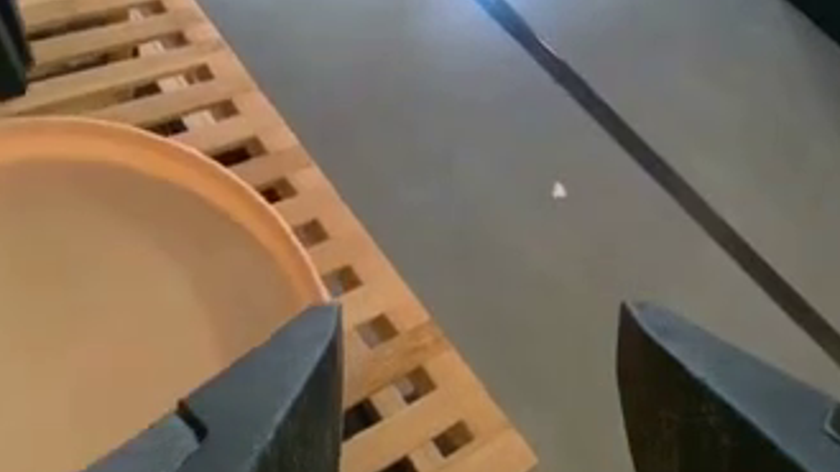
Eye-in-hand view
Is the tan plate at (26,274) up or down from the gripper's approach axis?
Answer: You'd move down.
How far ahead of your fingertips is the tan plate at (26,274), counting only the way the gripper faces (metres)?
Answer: Still 0.163 m.
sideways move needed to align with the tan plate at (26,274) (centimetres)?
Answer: 14.4 cm left, approximately.
